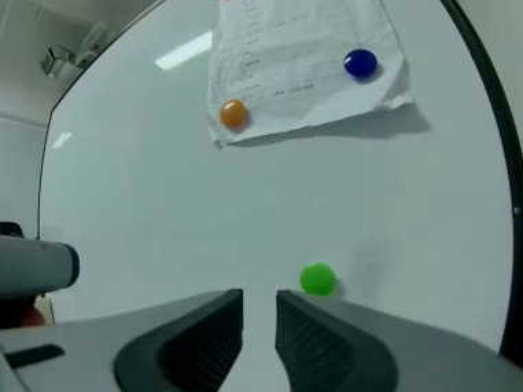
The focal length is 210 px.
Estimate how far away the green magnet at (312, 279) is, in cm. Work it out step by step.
Actual span ≈ 2.9 cm
Edges: (299, 279), (335, 279)
Span in pixels = 335 - 299 = 36 px
Depth = focal length × actual span / span in pixels = 210 × 2.9 / 36 = 16.9 cm
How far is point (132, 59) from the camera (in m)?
0.333
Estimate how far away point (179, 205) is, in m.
0.239
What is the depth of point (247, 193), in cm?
20.1
